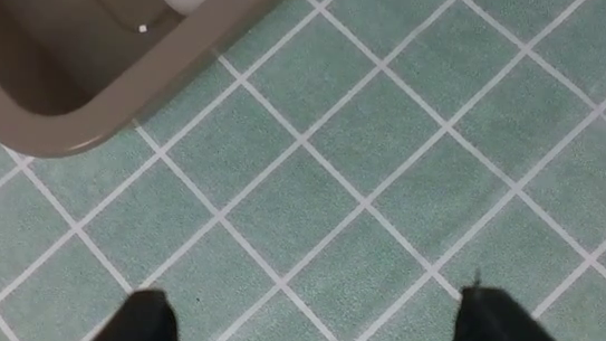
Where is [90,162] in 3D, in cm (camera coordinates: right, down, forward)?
(-9.2, -0.3, 43.4)

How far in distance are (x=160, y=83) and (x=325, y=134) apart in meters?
0.103

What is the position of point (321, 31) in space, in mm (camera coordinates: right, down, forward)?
(8, -61, 437)

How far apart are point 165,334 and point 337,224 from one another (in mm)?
310

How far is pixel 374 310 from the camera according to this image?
403mm

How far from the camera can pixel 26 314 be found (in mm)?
420

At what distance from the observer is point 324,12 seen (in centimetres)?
44.0

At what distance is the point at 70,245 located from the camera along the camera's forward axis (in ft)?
1.396

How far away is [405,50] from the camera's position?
0.431 m

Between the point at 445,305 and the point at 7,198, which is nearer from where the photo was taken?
the point at 445,305

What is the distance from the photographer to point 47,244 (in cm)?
42.7

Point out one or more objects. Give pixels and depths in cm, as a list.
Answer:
- box (61,141): 34.0 cm

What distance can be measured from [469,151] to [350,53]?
0.066 metres

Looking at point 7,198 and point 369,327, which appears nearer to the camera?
point 369,327

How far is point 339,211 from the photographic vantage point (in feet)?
1.362

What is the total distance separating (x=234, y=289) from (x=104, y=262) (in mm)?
57

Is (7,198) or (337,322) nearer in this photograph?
(337,322)

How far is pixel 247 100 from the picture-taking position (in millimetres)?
433
